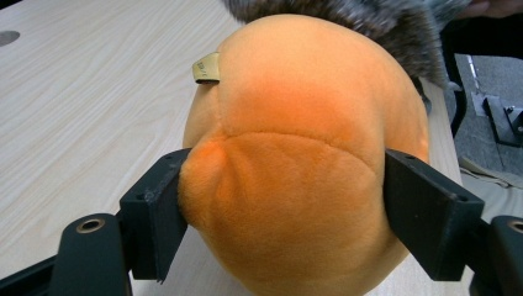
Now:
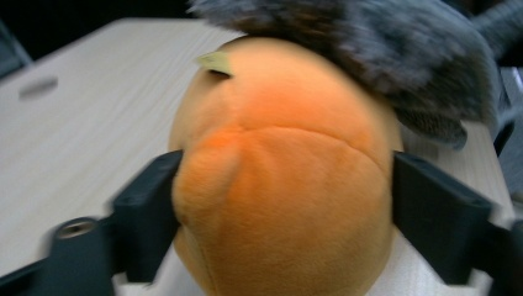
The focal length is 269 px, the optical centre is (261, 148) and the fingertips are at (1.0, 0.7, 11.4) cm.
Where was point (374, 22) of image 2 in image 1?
out of view
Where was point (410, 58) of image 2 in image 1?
[381, 11]
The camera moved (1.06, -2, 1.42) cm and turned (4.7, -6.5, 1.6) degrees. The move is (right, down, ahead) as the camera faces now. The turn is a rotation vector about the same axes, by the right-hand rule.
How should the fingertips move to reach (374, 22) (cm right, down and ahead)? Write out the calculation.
In image 1: out of view, so can't triangulate
Estimated depth ≈ 8.8 cm
Right of the camera = (x - centre x) * depth / focal length = (374 - 261) * 8.8 / 269 = 3.7 cm
Down from the camera = (y - centre y) * depth / focal length = (22 - 148) * 8.8 / 269 = -4.1 cm
Offset = (right, down, depth) - fingertips = (3.7, -4.1, 8.8) - (1.0, 0.7, 11.4) = (2.7, -4.8, -2.6) cm
Would closing now pinch that exact spot? no
